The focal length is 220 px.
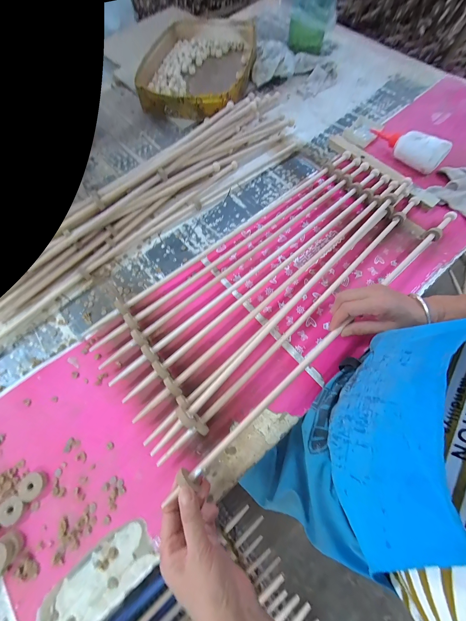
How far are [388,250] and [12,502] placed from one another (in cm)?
76.2

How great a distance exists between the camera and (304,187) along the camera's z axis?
0.521 metres

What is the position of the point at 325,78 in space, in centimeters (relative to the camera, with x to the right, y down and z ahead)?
(27.6, -69.5, 66.6)

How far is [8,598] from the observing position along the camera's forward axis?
0.293m

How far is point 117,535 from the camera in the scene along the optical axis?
31.2 cm

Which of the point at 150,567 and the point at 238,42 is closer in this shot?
the point at 150,567

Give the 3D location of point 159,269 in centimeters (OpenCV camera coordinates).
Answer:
(-15.5, -8.5, 46.9)

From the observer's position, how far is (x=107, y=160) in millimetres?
589

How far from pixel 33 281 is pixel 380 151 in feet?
2.778

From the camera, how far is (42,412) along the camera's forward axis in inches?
14.58

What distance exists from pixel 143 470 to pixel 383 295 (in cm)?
44.9

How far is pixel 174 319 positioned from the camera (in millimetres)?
428

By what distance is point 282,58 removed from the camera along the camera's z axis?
0.628 m

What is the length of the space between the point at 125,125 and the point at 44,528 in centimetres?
90.0

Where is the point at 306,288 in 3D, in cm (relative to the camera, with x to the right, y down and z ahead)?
(13.5, -4.0, 41.0)

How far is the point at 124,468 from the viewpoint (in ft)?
1.116

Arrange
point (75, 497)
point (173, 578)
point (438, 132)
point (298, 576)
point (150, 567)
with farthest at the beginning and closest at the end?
point (298, 576) → point (438, 132) → point (75, 497) → point (150, 567) → point (173, 578)

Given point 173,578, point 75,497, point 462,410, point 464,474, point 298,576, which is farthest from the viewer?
point 298,576

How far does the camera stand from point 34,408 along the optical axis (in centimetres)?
37.2

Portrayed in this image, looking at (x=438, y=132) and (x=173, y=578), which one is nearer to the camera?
(x=173, y=578)

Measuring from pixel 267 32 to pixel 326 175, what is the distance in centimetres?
71.9

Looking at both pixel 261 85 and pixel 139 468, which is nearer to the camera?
pixel 139 468

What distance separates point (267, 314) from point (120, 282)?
0.309 m
